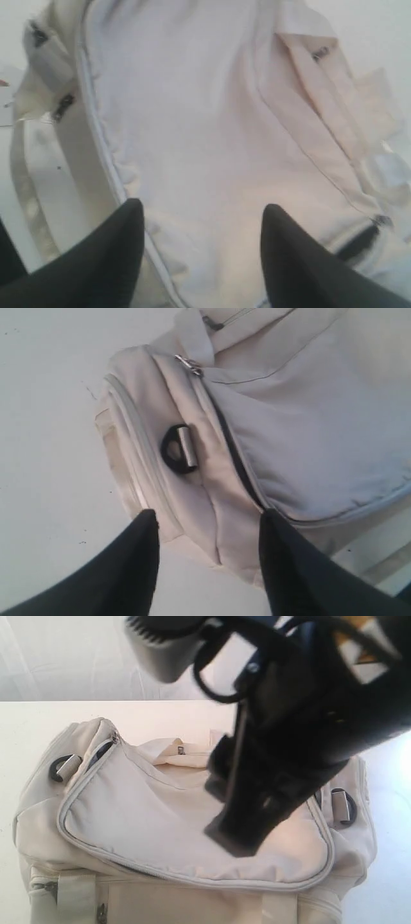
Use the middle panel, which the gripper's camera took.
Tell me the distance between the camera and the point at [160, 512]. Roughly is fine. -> Around 12 in.
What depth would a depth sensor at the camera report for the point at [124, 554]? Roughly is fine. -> Around 4 in.
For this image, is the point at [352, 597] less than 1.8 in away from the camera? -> No.
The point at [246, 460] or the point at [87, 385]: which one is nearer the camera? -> The point at [246, 460].
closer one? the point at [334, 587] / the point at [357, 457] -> The point at [334, 587].
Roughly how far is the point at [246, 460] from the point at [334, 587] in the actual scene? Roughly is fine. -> Around 8 in.
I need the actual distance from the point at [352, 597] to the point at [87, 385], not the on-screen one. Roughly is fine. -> Around 21 in.
